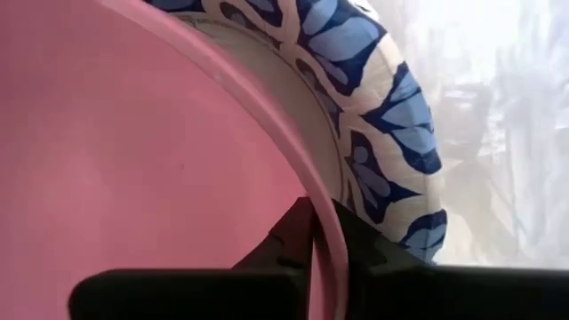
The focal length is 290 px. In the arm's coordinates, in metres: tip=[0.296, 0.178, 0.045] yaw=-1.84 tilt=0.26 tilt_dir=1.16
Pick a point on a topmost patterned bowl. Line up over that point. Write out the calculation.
Topmost patterned bowl: pixel (373, 133)
Spot straight below the gripper: (315, 210)
Offset right in the image ≈ 0.018 m
Offset up in the image ≈ 0.032 m
Image right, in the arm's axes = (cos(yaw), sin(yaw)) = (cos(-1.84), sin(-1.84)) = (-0.266, -0.964)
Image up, in the arm's axes = (-sin(yaw), cos(yaw)) = (0.964, -0.266)
Move = offset right × image right + offset up × image up = 0.018 × (-0.266, -0.964) + 0.032 × (0.964, -0.266) = (0.026, -0.026) m
Target = tip + move = (0.296, 0.178) + (0.026, -0.026) = (0.322, 0.152) m
Length of the move = √(0.026² + (-0.026)²) = 0.037 m
Lined up to begin with (within 0.02 m)? 0.037 ≥ 0.02, so no
